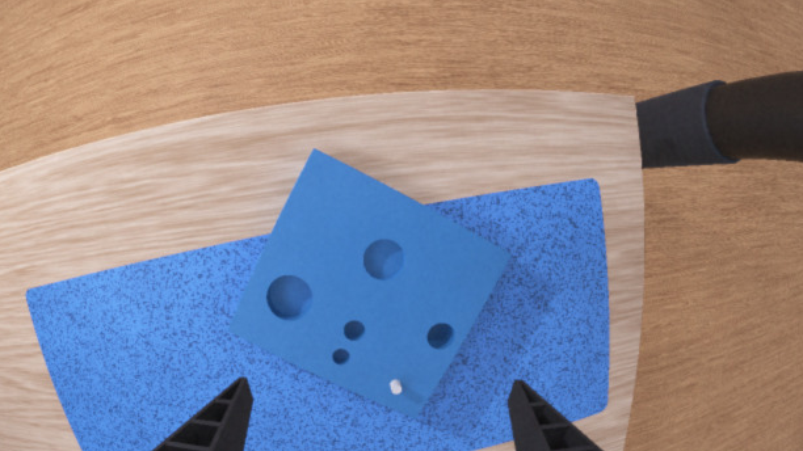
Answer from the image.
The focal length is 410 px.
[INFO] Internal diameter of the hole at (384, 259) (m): 0.03
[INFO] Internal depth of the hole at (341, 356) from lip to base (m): 0.01
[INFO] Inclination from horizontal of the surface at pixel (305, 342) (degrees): 0
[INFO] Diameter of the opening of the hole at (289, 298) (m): 0.03
